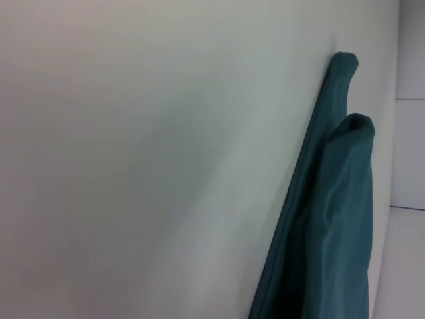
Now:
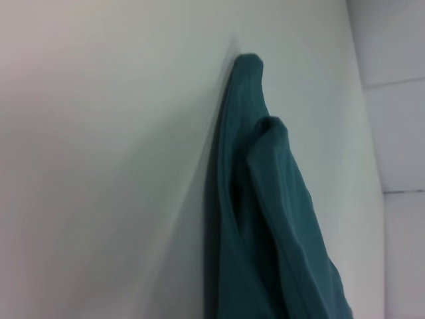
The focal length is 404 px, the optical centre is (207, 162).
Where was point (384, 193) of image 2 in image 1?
[391, 206]
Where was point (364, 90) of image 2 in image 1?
[396, 100]
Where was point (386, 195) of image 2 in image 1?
[392, 208]
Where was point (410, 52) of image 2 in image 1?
out of view
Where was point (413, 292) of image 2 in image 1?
[403, 303]
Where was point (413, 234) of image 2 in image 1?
[412, 250]
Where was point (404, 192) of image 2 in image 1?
[410, 209]
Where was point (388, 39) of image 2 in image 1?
out of view
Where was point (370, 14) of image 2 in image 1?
[419, 26]
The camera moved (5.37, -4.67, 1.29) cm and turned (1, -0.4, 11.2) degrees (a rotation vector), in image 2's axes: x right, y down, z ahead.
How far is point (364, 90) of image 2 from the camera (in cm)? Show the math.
Same point in image 1: (396, 100)
Lens distortion: small
Without the rotation = (396, 100) rotated by (-1, 0.4, -11.2) degrees = (384, 71)
Shift in x = 384 - 364 = 20 px
Pixels from centre = 384 - 207 = 177 px
Depth = (focal length · move right - pixels from centre · move ahead) / shift = (404 · 5.37 - 177 · 1.29) / 20 = (2169.48 - 228.33) / 20 = 1941.15 / 20 = 97.1 cm
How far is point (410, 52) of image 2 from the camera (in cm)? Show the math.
Same point in image 1: out of view, so can't triangulate
Depth by eye ≈ 88.8 cm
